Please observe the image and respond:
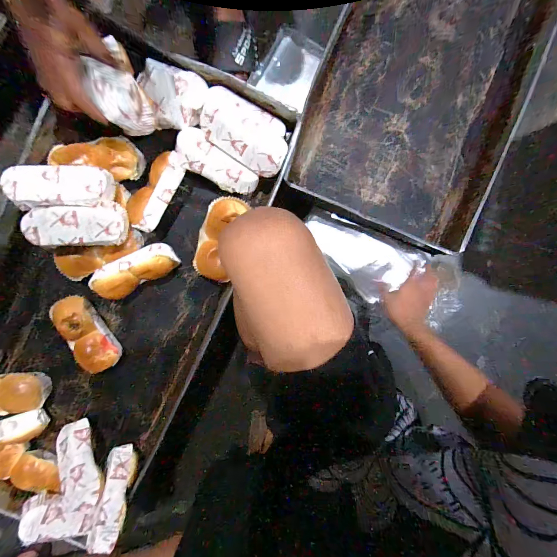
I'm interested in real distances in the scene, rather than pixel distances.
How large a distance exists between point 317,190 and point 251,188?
169mm

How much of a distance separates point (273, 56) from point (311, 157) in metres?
0.25

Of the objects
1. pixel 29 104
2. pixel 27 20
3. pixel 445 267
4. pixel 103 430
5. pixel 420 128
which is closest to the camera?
pixel 27 20

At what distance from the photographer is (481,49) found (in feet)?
2.12

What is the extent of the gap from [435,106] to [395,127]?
10.1 cm

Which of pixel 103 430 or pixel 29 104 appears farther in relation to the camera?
pixel 103 430

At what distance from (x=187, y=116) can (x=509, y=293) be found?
809 millimetres

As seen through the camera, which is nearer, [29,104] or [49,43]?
[49,43]

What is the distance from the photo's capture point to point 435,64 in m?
0.62

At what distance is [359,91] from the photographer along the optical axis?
0.61 meters

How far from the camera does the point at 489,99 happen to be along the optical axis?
63.1cm

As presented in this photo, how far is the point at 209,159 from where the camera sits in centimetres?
46.4

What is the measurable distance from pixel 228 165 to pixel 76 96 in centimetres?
21.9

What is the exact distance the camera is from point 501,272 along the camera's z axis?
2.309ft

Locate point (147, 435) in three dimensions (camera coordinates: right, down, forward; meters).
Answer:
(-0.252, 0.302, 0.551)

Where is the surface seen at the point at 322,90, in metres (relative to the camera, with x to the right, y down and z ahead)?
(0.091, -0.388, 0.591)

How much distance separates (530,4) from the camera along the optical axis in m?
0.64

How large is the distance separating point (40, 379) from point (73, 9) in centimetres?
59.9

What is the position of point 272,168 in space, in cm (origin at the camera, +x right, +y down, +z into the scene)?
(-0.9, -17.2, 45.1)

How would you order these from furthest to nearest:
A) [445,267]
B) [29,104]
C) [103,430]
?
[445,267]
[103,430]
[29,104]

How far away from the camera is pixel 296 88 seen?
0.67 m

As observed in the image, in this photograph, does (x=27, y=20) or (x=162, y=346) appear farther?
(x=162, y=346)

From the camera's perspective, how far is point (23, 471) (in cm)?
52.9
